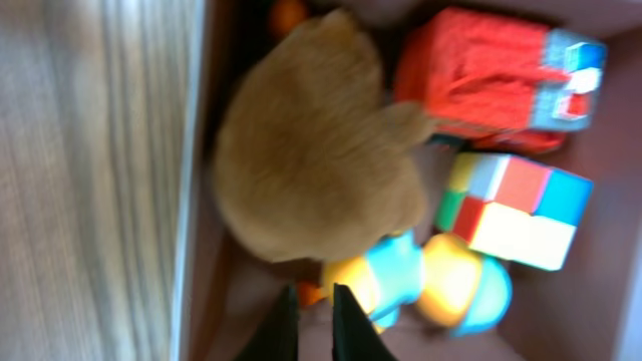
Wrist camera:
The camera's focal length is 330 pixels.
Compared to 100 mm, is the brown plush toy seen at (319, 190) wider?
no
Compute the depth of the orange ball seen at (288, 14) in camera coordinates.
161 mm
